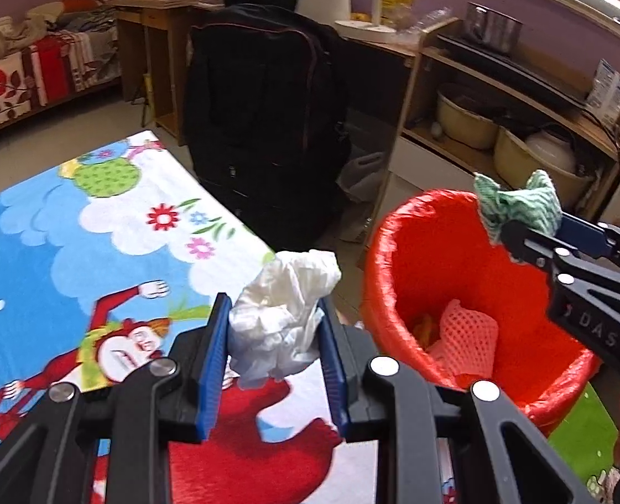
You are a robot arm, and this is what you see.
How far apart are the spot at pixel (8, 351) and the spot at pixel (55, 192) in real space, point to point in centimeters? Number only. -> 22.7
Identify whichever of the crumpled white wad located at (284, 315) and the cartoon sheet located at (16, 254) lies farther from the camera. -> cartoon sheet
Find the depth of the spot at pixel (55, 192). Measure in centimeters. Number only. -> 34.0
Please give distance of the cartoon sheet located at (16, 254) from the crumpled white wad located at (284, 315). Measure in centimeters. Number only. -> 34.7
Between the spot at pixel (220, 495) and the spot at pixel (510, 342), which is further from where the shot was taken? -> spot at pixel (510, 342)
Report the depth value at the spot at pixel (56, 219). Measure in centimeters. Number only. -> 31.1
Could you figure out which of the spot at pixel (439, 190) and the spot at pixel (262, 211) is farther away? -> spot at pixel (262, 211)
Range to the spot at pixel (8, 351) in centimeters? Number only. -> 20.0
